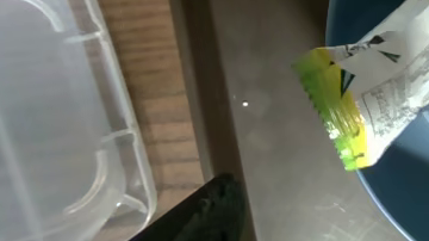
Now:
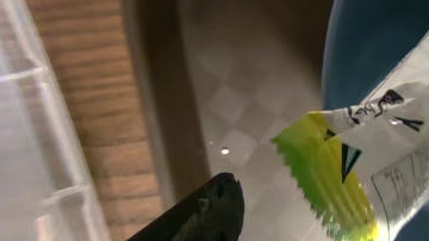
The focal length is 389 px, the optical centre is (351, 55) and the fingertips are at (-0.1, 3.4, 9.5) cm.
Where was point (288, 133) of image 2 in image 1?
[302, 61]
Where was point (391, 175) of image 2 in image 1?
[376, 95]
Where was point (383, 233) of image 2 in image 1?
[371, 146]
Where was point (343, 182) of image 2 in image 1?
[342, 98]
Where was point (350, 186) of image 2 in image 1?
[347, 101]
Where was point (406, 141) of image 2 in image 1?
[387, 69]
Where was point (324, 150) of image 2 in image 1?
[328, 73]
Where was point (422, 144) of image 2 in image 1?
[399, 74]
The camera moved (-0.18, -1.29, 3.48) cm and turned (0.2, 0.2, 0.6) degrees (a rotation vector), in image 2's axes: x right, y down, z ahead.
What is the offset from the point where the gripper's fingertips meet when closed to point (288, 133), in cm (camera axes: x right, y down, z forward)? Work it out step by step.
Match in image 1: (302, 61)
Lens distortion: small
With the camera's turn undone = (302, 61) rotated by (-0.2, -0.2, -0.6) degrees = (301, 63)
Parallax in y = 63 - 133 = -70 px
Pixels from centre = 63 - 55 = 8 px
Depth = (focal length * move down - pixels from centre * move ahead) / parallax = (389 * (-1.29) - 8 * 3.48) / (-70) = (-501.81 - 27.84) / (-70) = -529.65 / (-70) = 7.6 cm
Right of the camera = (x - centre x) * depth / focal length = (288 - 351) * 7.6 / 389 = -1.2 cm
Down from the camera = (y - centre y) * depth / focal length = (133 - 55) * 7.6 / 389 = 1.5 cm
From the fingertips = (right, down, depth) - fingertips = (-1.2, 1.5, 7.6) - (-0.1, 3.4, 9.5) = (-1.1, -1.9, -1.9) cm
Would closing now pinch that exact spot? no
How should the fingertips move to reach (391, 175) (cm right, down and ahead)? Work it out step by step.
Match in image 1: (376, 95)
Lens distortion: small
With the camera's turn undone = (376, 95) rotated by (-0.2, -0.2, -0.6) degrees = (375, 96)
Parallax in y = 96 - 175 = -79 px
Pixels from centre = 96 - 55 = 41 px
Depth = (focal length * move down - pixels from centre * move ahead) / parallax = (389 * (-1.29) - 41 * 3.48) / (-79) = (-501.81 - 142.68) / (-79) = -644.49 / (-79) = 8.2 cm
Right of the camera = (x - centre x) * depth / focal length = (391 - 351) * 8.2 / 389 = 0.8 cm
Down from the camera = (y - centre y) * depth / focal length = (175 - 55) * 8.2 / 389 = 2.5 cm
From the fingertips = (right, down, depth) - fingertips = (0.8, 2.5, 8.2) - (-0.1, 3.4, 9.5) = (0.9, -0.9, -1.3) cm
Would closing now pinch that exact spot? maybe
